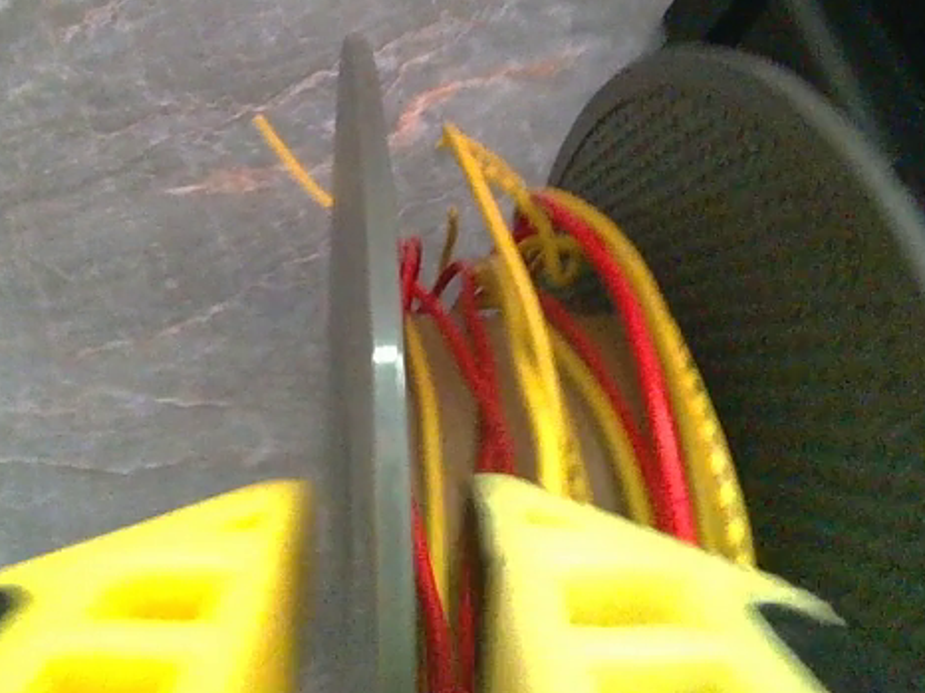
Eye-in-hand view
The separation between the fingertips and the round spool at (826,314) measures 0.065 m.
